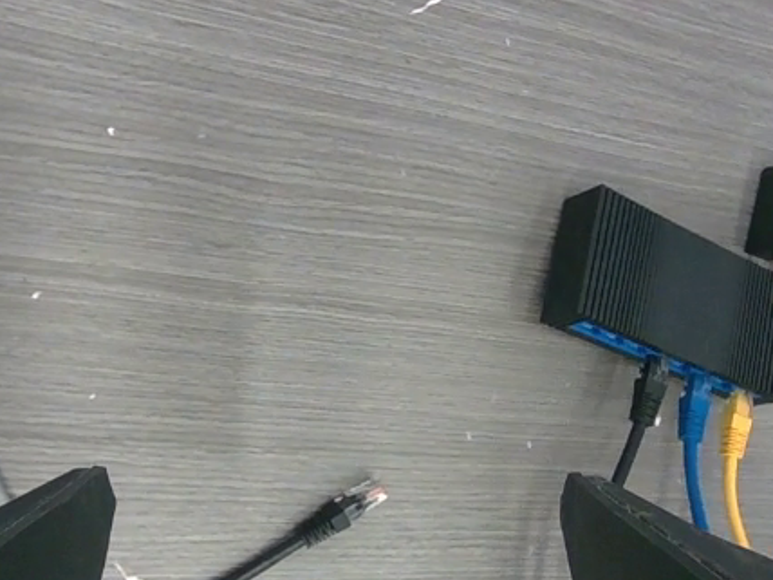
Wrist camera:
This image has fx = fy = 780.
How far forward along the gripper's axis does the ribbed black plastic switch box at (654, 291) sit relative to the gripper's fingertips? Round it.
Roughly 20 centimeters ahead of the tips.
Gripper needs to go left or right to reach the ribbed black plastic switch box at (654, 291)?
Looks like right.
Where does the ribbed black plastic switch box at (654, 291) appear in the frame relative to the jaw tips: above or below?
The ribbed black plastic switch box at (654, 291) appears above the jaw tips in the frame.
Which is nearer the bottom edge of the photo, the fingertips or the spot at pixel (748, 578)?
The spot at pixel (748, 578) is nearer the bottom of the photo than the fingertips.
